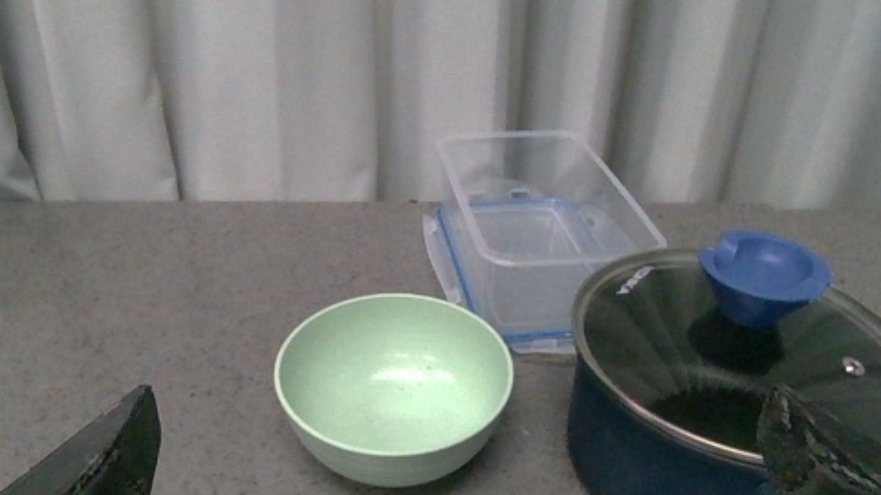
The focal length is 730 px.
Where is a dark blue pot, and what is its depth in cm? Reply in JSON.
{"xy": [660, 477], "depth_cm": 33.7}
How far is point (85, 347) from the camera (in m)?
0.514
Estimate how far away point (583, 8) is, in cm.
61.7
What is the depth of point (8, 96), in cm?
66.5
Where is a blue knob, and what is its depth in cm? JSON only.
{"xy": [766, 275], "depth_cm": 32.5}
